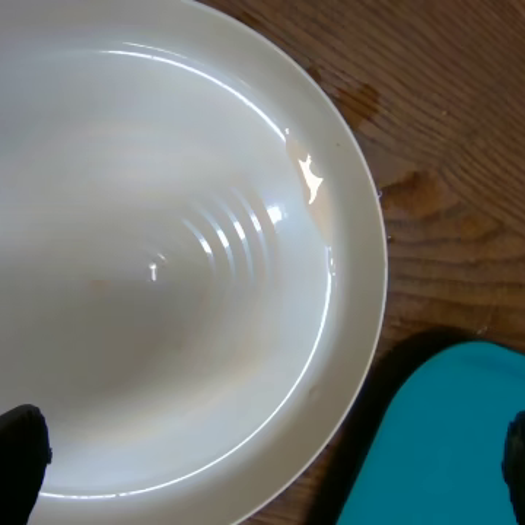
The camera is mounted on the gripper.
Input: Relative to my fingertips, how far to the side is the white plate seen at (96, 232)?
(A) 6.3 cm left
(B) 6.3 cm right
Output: A
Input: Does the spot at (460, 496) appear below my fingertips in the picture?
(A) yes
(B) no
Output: A
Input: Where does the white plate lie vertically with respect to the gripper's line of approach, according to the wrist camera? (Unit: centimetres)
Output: 0.9 cm up
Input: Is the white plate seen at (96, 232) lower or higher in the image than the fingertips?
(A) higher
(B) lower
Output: A
